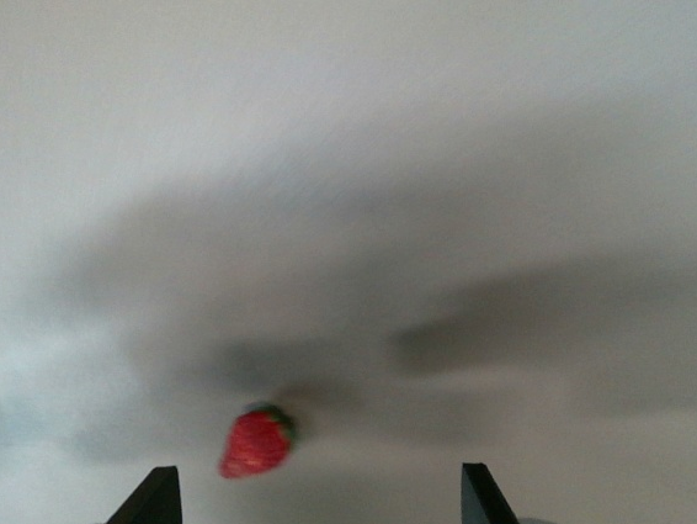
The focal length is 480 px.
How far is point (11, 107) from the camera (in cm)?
22.6
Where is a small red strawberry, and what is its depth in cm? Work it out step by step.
Location: (260, 440)
Opposite edges: (249, 475), (272, 405)
Apparent size = sqrt((272 - 249)**2 + (475 - 405)**2) = 74 px
True size ~ 3.7 cm
Distance = focal length * true size / apparent size = 480 * 3.7 / 74 = 24.0 cm
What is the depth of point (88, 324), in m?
0.271
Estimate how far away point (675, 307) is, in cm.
15.1
